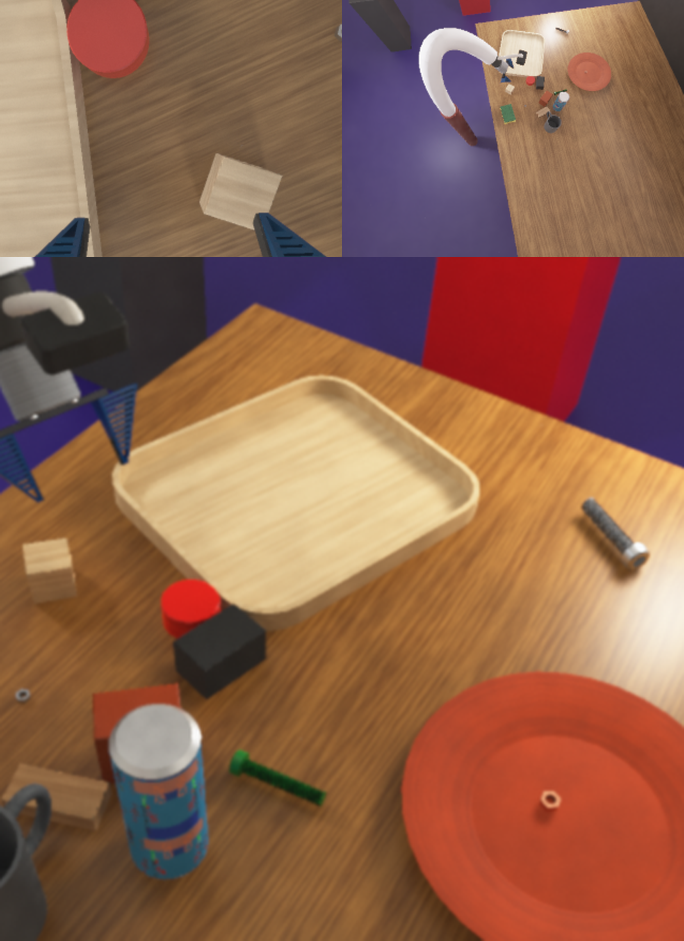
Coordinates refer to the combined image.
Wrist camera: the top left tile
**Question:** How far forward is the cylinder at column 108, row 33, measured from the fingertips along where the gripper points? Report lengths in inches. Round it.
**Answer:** about 5 in

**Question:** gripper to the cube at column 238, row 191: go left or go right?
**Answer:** right

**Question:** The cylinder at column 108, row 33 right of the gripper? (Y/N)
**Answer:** N

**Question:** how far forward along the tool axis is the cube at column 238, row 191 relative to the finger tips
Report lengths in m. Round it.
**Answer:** about 0.05 m

